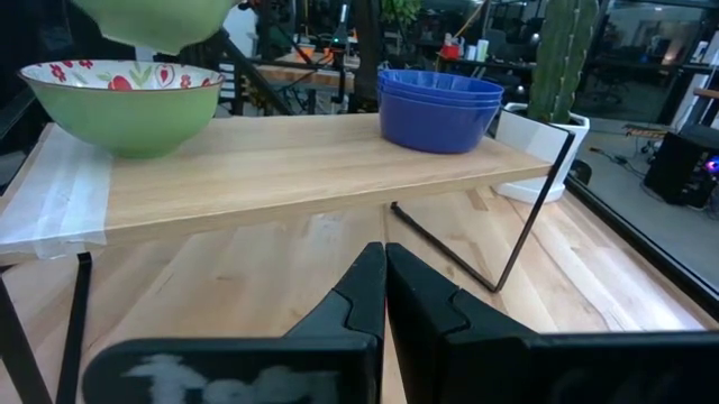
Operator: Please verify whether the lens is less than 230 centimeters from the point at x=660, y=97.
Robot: nope
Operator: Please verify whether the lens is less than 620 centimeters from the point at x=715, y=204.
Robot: yep
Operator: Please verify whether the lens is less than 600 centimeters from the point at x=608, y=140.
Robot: yep
